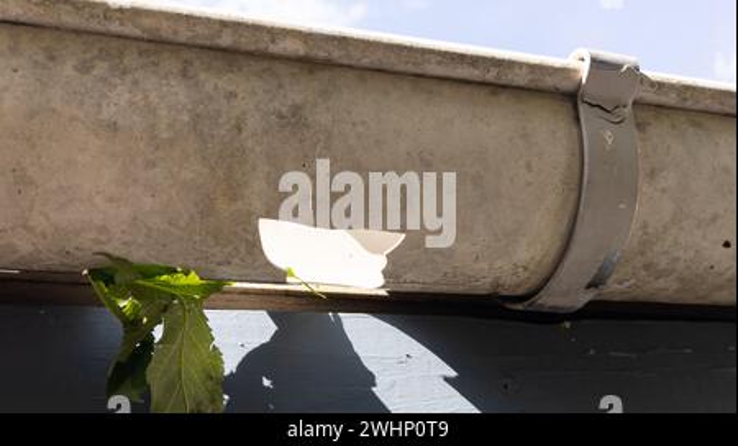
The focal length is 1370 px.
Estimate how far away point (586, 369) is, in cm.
76.1
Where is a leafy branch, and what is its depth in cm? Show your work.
Pixel: (177, 345)
Endpoints: (125, 259), (194, 410)
Size in pixels = √((194 − 125)² + (410 − 259)²) = 166 px
True size ≈ 7.5 cm
Depth = focal length × true size / size in pixels = 1370 × 7.5 / 166 = 61.9 cm
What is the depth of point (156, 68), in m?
0.60
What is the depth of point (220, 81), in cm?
60.9
